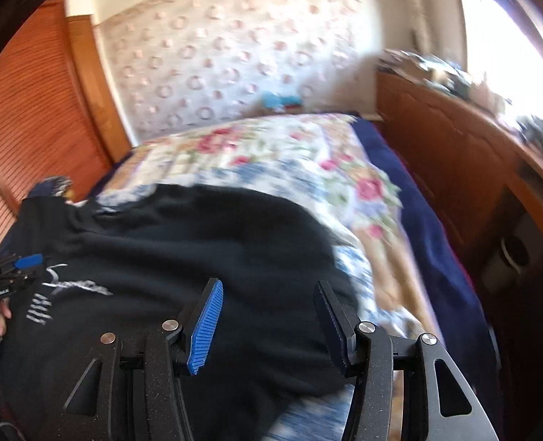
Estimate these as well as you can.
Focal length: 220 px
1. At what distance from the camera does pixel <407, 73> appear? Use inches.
About 41.6 inches.
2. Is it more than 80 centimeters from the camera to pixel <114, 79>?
Yes.
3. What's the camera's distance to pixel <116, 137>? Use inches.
About 67.0 inches from the camera.
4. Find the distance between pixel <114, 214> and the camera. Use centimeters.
Roughly 26.9 centimeters from the viewpoint.
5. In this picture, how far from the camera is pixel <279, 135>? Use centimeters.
Close to 103.0 centimeters.
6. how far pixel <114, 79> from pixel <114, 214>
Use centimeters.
Around 223.7 centimeters, point to point.
